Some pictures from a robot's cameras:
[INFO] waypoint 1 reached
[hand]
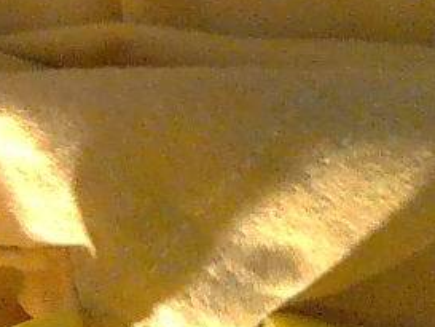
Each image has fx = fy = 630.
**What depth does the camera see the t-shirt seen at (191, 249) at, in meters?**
The camera is separated from the t-shirt seen at (191, 249) by 0.099 m.

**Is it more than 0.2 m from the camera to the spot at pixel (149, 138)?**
no

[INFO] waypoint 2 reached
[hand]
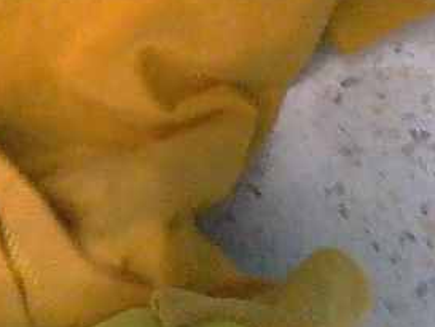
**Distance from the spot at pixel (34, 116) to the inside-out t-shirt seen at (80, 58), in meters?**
Measured point to point, the inside-out t-shirt seen at (80, 58) and the spot at pixel (34, 116) are 0.019 m apart.

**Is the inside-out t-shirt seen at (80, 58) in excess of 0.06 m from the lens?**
yes

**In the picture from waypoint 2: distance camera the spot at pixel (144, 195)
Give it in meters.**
In camera coordinates, the spot at pixel (144, 195) has a depth of 0.137 m.

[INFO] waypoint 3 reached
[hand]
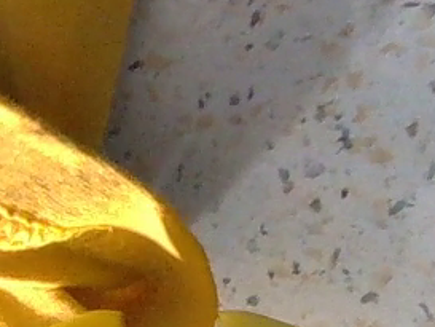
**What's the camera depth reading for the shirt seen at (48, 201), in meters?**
The camera's distance to the shirt seen at (48, 201) comes out to 0.093 m.

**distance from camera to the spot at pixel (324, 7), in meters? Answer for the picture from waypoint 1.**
The camera is separated from the spot at pixel (324, 7) by 0.108 m.

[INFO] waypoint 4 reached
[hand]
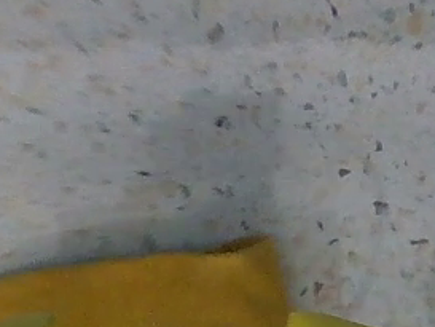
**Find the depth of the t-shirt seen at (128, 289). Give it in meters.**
Looking through the camera, the t-shirt seen at (128, 289) is about 0.130 m away.

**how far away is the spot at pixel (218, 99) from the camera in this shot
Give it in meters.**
The camera's distance to the spot at pixel (218, 99) comes out to 0.129 m.

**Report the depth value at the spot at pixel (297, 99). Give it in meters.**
From the lens, the spot at pixel (297, 99) is about 0.129 m away.

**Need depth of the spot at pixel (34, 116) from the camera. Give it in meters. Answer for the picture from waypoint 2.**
The spot at pixel (34, 116) sits 0.148 m from the camera.

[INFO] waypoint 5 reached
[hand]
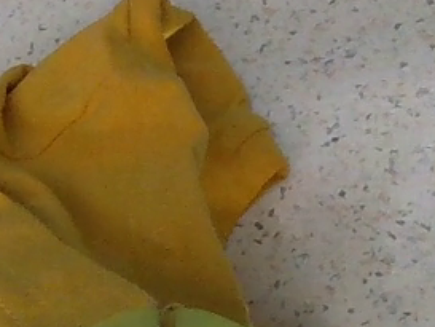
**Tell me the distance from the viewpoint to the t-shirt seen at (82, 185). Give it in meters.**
Looking through the camera, the t-shirt seen at (82, 185) is about 0.231 m away.

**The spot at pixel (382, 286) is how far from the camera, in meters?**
Measured from the camera, the spot at pixel (382, 286) is 0.232 m away.

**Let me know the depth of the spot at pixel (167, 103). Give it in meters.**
The distance between the lens and the spot at pixel (167, 103) is 0.224 m.

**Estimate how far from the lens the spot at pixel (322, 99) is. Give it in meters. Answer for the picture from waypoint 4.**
The spot at pixel (322, 99) lies at roughly 0.129 m from the camera.

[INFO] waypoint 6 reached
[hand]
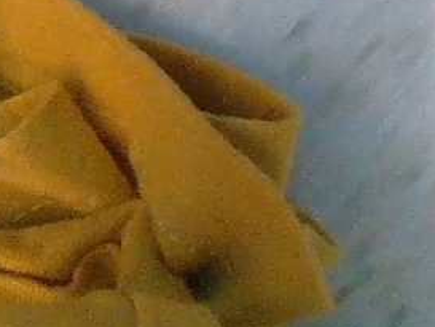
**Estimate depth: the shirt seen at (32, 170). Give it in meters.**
The picture puts the shirt seen at (32, 170) at a depth of 0.085 m.

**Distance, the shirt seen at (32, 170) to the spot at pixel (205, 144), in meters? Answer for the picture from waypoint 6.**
The direct distance between the shirt seen at (32, 170) and the spot at pixel (205, 144) works out to 0.025 m.

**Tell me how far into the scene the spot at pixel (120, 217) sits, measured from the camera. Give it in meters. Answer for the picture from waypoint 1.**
From the lens, the spot at pixel (120, 217) is about 0.097 m away.

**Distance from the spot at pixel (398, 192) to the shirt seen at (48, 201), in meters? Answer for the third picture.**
From the shirt seen at (48, 201) to the spot at pixel (398, 192) it is 0.057 m.

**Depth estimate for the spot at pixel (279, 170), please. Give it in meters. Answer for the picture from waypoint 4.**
In camera coordinates, the spot at pixel (279, 170) has a depth of 0.130 m.

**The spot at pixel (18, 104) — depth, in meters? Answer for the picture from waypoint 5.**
The spot at pixel (18, 104) is at a depth of 0.236 m.

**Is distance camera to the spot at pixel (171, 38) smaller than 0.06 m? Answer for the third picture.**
no

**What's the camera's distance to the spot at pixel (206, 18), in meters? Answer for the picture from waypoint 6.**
The range from the camera to the spot at pixel (206, 18) is 0.091 m.

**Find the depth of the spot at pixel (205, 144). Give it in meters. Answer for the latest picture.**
Seen from the camera, the spot at pixel (205, 144) lies at a depth of 0.078 m.

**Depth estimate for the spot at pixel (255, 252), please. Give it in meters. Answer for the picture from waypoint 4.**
By my estimate, the spot at pixel (255, 252) is 0.129 m from the camera.

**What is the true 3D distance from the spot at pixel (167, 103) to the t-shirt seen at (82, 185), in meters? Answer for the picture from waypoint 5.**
As the crow flies, the spot at pixel (167, 103) to the t-shirt seen at (82, 185) is 0.045 m.

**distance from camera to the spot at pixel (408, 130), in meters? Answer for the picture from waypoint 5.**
Relative to the camera, the spot at pixel (408, 130) sits at a depth of 0.236 m.

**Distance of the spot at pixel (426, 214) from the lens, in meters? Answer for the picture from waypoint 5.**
The spot at pixel (426, 214) appears at a camera distance of 0.232 m.

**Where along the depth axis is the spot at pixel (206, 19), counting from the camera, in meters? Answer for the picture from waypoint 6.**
The estimated depth of the spot at pixel (206, 19) from the camera is 0.091 m.

